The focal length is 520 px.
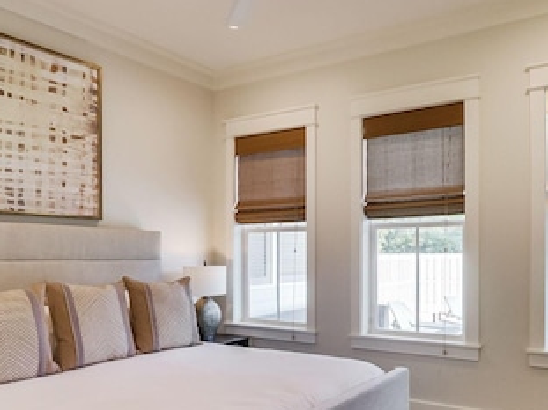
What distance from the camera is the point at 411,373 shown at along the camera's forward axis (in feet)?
12.0

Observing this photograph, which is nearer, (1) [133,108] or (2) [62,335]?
(2) [62,335]

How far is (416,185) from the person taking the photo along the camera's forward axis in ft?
12.4

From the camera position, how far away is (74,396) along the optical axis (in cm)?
218

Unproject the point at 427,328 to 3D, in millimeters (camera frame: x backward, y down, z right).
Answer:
(-3680, 911, 1130)

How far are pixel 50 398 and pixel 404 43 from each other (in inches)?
128

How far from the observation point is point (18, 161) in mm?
3470

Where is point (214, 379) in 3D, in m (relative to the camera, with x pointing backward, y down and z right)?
(-2.51, 0.87, -0.29)

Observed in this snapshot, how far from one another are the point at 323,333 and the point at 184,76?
98.1 inches

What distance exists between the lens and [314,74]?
436 centimetres

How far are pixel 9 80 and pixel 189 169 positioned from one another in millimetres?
1587

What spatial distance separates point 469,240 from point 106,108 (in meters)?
2.81

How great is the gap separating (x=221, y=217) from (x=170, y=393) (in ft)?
8.77

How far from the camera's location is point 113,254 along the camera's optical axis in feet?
12.6

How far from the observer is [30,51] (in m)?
3.60

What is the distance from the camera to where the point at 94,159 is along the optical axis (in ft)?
12.8

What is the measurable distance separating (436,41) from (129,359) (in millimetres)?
2968

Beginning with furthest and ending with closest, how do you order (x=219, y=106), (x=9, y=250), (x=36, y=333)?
(x=219, y=106) → (x=9, y=250) → (x=36, y=333)

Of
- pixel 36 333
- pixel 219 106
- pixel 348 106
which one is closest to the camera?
pixel 36 333

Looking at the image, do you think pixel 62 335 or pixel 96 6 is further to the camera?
pixel 96 6

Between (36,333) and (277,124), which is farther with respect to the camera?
(277,124)

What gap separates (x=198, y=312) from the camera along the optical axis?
418 cm

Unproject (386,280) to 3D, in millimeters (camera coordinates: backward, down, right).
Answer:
(-3920, 592, 874)
